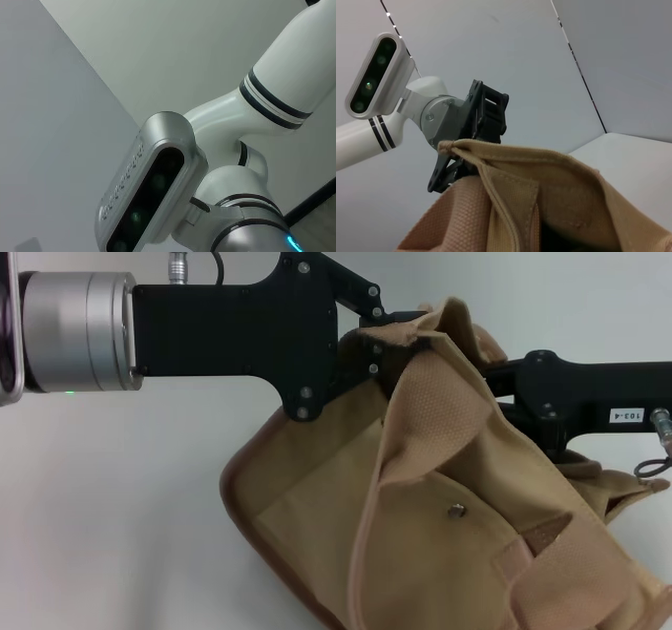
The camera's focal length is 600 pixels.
For this image, determine the depth of the spot at (27, 46). (Unit: feet)
approximately 2.5 feet
How far off is the spot at (256, 50) from whoever took this picture in feet?
approximately 8.2 feet
For this photo, is the spot at (37, 127) or the spot at (130, 42) closer to the camera?
the spot at (37, 127)
